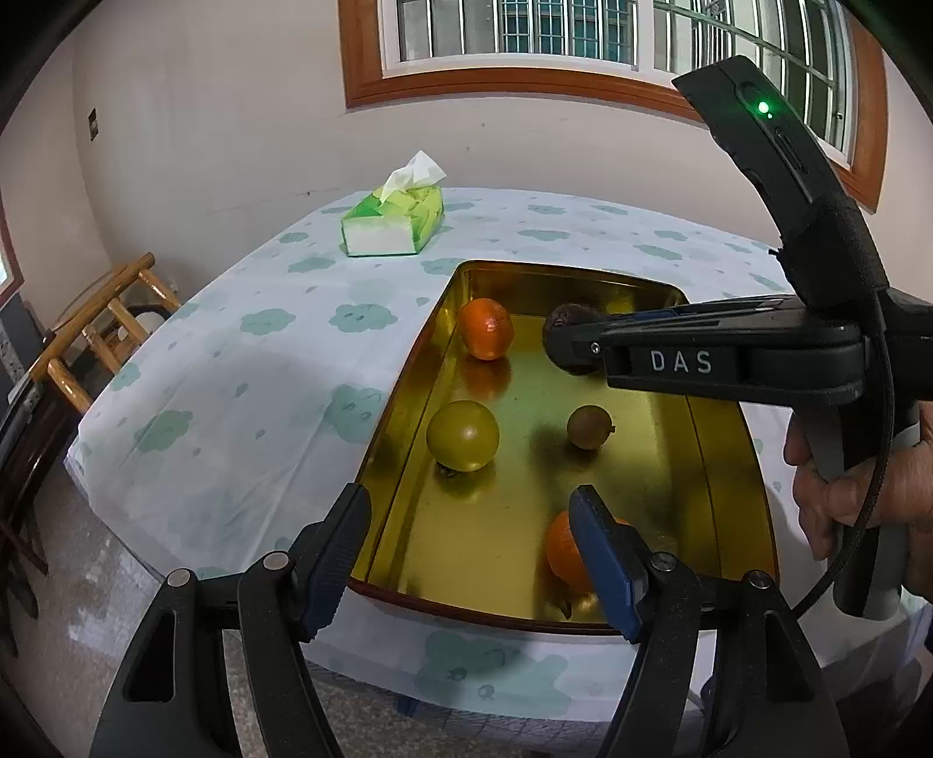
The large orange located at [484, 325] measures 3.4cm across.
Between the green tissue box and the large orange located at [484, 325], the nearer to the camera turns out to be the large orange.
Taking depth into account, the green tissue box located at [400, 224] and the green tomato located at [461, 430] are 29.7cm apart.
The breadth of the green tomato is about 3.6cm.
